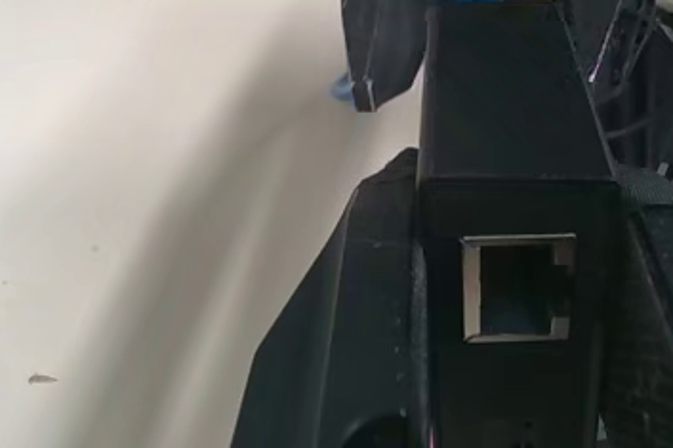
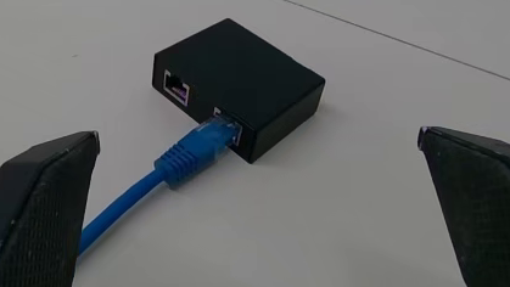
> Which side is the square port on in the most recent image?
left
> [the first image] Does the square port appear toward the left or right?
right
